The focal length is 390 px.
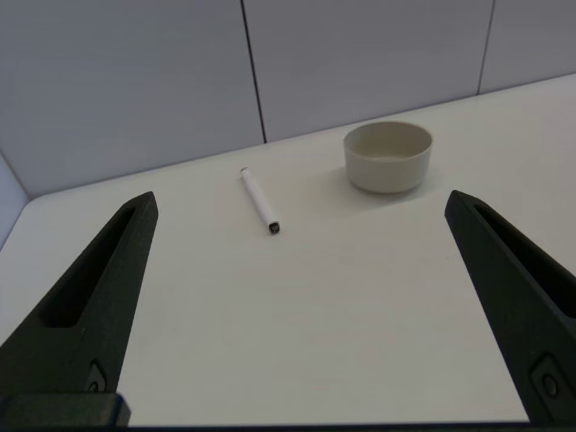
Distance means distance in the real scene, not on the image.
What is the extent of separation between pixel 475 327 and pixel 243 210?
30.8 cm

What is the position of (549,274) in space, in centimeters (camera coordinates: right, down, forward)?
(5.7, 1.3, 8.6)

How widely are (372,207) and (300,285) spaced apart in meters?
0.15

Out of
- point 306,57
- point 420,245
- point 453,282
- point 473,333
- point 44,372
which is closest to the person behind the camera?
point 44,372

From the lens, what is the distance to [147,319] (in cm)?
38.8

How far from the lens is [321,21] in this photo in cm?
57.9

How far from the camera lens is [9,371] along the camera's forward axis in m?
0.06

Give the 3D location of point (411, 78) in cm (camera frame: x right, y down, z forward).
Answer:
(21.0, -23.5, 66.7)

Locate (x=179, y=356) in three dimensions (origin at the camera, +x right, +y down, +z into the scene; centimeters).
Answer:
(-10.0, 12.8, 34.8)

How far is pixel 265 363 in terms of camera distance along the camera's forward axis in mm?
331

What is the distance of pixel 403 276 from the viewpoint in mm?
390

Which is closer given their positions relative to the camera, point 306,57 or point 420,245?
point 420,245

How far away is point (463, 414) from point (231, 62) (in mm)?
526

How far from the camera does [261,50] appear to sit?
0.58 meters

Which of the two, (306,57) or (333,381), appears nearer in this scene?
(333,381)

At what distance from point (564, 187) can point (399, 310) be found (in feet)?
0.93

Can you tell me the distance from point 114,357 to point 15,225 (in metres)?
0.61

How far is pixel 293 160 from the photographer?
2.028 ft

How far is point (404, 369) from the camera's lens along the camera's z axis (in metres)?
0.31

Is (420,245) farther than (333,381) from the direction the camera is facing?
Yes

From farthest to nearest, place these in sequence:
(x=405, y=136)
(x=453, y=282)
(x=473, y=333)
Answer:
(x=405, y=136), (x=453, y=282), (x=473, y=333)

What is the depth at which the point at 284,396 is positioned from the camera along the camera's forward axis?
30.5 centimetres

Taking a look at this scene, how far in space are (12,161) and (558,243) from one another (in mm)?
736
